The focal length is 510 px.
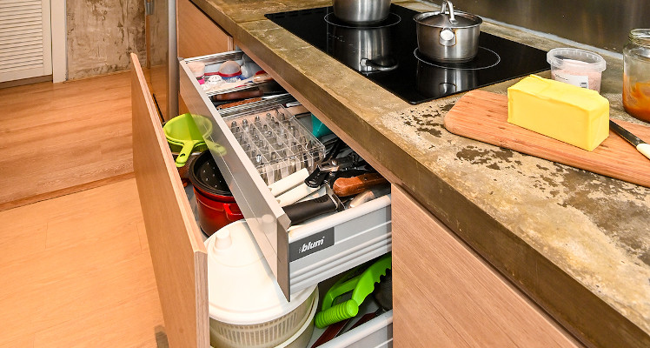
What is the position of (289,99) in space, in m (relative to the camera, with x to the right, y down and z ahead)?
(-0.09, -0.20, 1.38)

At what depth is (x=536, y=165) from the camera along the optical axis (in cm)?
70

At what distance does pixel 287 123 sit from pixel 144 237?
3.57 feet

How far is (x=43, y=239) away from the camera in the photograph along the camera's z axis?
2.05 metres

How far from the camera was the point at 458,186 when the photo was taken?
0.65 m

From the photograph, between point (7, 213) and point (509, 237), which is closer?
point (509, 237)

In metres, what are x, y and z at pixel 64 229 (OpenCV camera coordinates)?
(-1.08, 0.23, 2.12)

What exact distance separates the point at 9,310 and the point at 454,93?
161 centimetres

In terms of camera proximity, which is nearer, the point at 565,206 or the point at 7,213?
the point at 565,206

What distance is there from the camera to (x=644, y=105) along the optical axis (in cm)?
80

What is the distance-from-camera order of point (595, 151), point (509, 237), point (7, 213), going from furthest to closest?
point (7, 213) > point (595, 151) > point (509, 237)

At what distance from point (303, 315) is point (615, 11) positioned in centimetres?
93

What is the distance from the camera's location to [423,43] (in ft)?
3.67

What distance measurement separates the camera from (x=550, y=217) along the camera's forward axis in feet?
1.91

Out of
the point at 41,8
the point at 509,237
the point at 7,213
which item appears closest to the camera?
the point at 509,237

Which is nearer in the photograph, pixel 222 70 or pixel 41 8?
pixel 222 70

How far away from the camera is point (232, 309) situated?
3.10ft

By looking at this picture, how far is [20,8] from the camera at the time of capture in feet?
10.5

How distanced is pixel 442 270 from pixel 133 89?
1110mm

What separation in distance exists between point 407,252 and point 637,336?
401mm

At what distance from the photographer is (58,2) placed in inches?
130

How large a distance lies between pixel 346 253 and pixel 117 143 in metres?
2.28

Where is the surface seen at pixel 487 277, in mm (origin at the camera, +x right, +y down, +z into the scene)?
(203, 129, 640)
